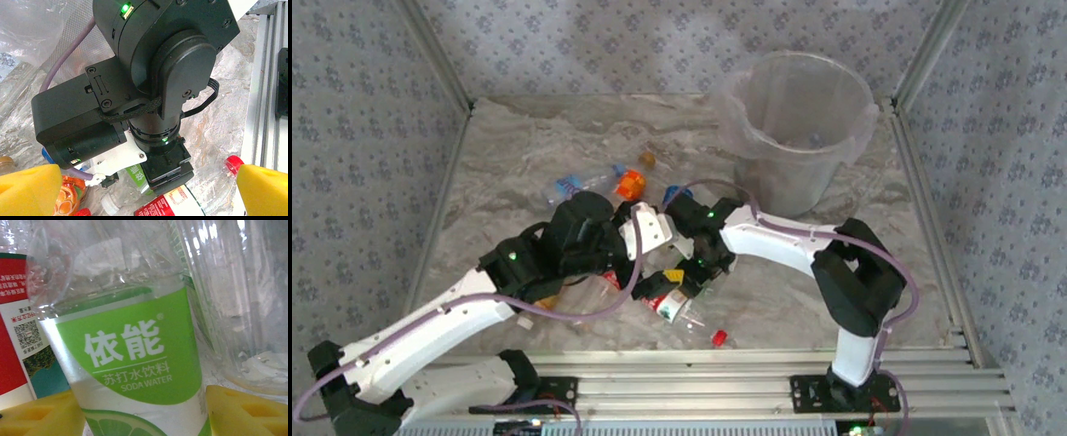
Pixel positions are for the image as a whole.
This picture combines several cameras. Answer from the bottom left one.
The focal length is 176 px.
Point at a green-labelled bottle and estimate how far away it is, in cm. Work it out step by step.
Position in the image: (135, 350)
Endpoints: (50, 341), (191, 317)
Apparent size = sqrt((191 - 50)^2 + (341 - 317)^2) = 143 px
True size ≈ 5.1 cm
Distance = focal length * true size / apparent size = 176 * 5.1 / 143 = 6.3 cm
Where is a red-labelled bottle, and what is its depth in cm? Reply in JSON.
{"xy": [14, 309], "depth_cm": 6.6}
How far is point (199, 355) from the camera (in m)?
0.118
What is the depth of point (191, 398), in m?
0.067
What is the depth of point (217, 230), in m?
0.094
